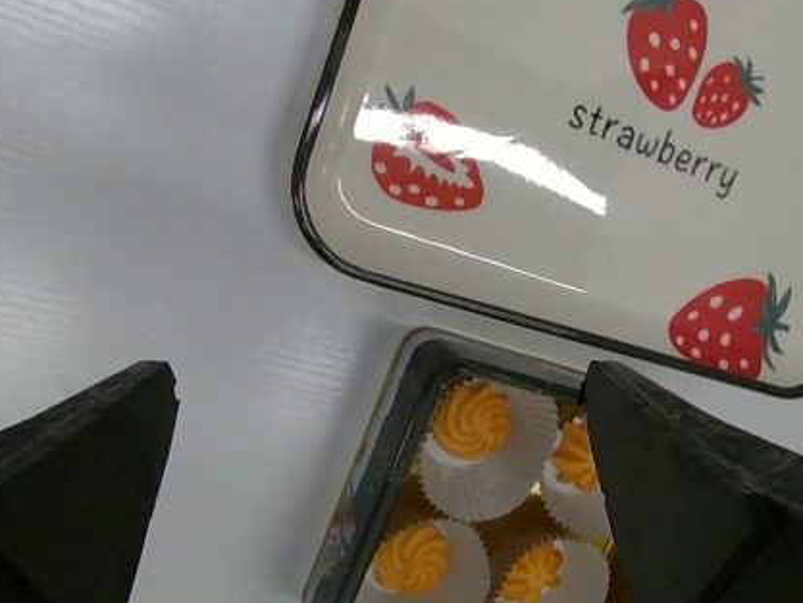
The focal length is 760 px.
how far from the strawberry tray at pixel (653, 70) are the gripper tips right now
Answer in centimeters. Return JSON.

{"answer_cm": 28.1}

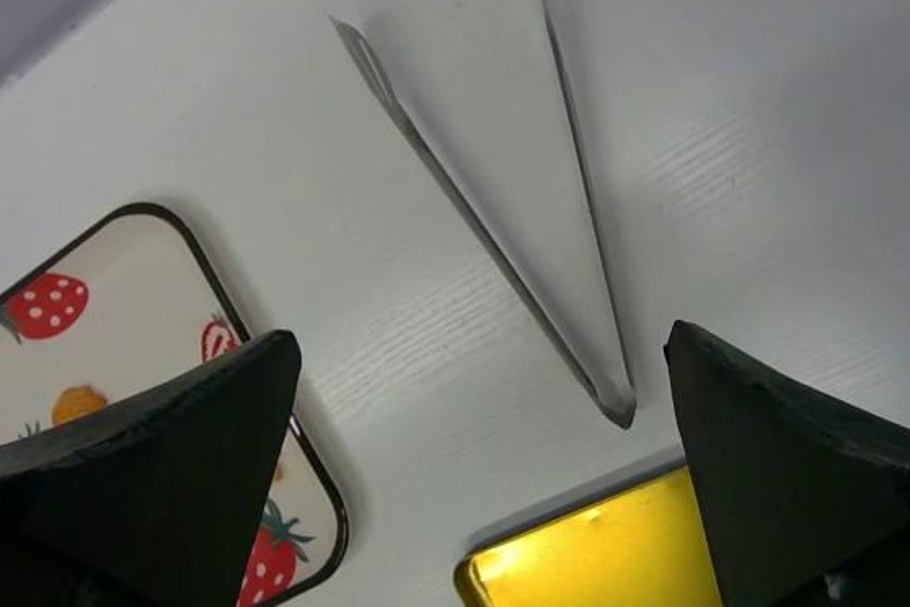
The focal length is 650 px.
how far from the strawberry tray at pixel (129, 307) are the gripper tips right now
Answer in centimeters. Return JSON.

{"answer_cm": 36.0}

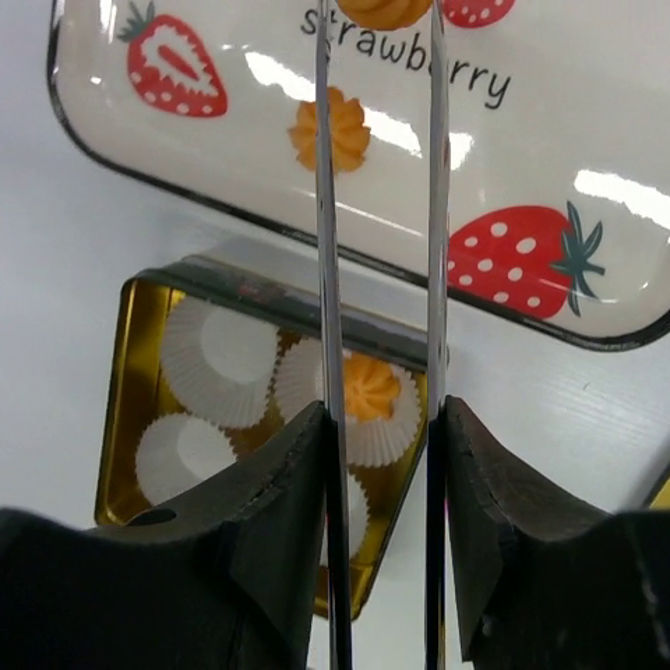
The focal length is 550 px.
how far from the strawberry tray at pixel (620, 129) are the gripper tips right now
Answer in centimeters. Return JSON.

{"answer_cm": 19.9}

